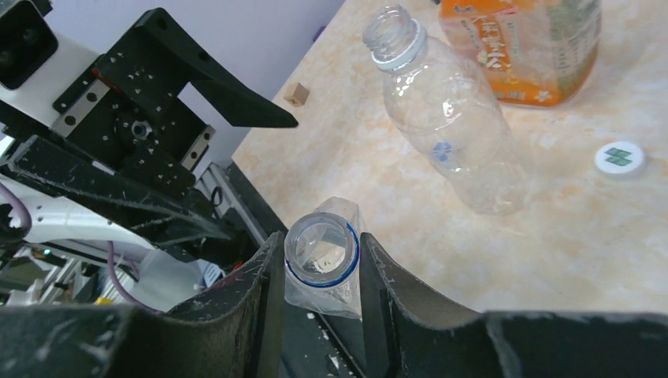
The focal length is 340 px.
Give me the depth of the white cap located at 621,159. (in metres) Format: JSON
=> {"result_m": 0.256}
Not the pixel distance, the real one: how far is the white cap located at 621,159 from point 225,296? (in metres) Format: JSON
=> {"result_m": 0.304}
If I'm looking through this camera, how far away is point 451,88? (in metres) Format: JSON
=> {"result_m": 0.198}
